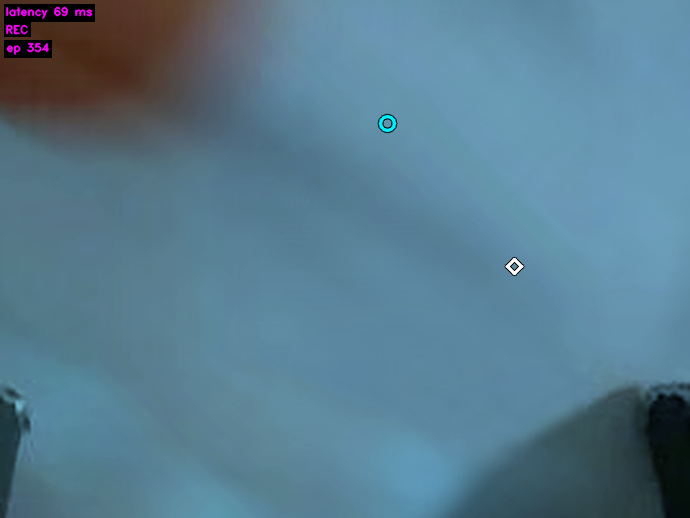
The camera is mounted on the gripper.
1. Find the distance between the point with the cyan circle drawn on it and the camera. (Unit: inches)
4.5 in
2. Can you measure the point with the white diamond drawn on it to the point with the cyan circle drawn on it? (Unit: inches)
0.8 in
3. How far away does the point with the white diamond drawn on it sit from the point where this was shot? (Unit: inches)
4.5 in
